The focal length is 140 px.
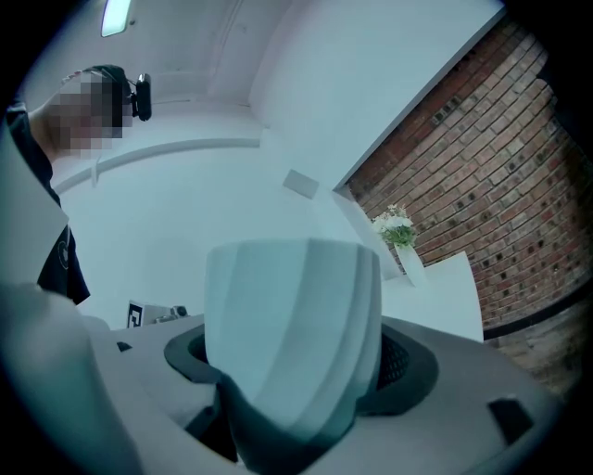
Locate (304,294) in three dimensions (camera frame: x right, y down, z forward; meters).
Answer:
(0.003, 0.027, 0.063)

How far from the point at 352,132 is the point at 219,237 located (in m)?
0.887

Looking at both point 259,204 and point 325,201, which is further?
point 325,201

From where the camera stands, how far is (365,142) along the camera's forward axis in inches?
23.94

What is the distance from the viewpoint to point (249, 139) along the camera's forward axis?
932 millimetres

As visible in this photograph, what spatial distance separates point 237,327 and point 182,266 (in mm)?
609

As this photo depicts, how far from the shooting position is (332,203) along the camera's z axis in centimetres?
84.7

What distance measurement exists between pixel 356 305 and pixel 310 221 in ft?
2.733

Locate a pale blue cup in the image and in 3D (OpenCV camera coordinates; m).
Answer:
[292,314], at (-0.002, 0.036, 0.061)

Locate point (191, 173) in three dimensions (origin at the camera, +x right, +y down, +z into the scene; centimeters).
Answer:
(-62.3, -38.4, 66.6)

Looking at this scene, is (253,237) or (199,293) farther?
(253,237)

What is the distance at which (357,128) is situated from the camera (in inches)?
23.87

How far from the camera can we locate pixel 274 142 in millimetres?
886

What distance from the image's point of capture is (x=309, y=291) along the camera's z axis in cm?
6.3

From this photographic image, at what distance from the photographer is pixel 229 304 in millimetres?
63

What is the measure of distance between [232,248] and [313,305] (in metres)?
0.050

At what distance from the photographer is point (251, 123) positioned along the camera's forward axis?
106.1 cm
